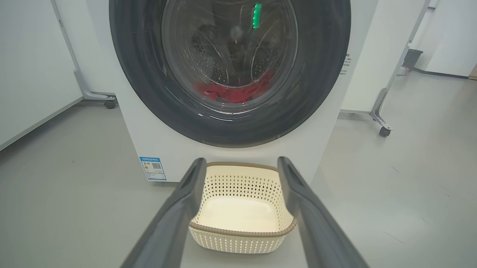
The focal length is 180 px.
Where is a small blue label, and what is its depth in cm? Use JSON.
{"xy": [151, 163], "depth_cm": 60.1}
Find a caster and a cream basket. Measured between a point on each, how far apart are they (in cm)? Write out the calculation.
Caster: at (385, 131), depth ≈ 101.8 cm
Cream basket: at (242, 223), depth ≈ 53.1 cm
Difference in the image plane ≈ 87.0 cm
Depth difference = 101.8 - 53.1 = 48.7 cm
Straight-line distance = √(difference in the image plane² + depth difference²) = √(87.0² + 48.7²) = 99.7 cm
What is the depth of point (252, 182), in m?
0.590
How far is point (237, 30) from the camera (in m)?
0.412
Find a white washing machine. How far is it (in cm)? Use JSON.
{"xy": [229, 70], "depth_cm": 47.1}
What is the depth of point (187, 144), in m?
0.551
